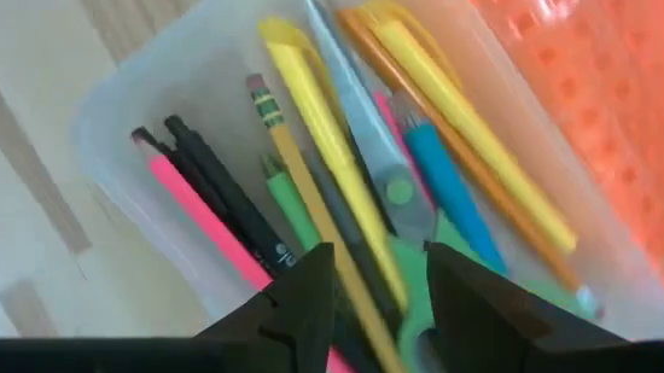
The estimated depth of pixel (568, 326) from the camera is 6cm.
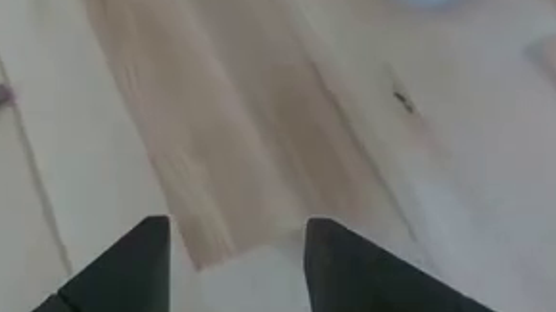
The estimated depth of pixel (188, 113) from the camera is 26cm.
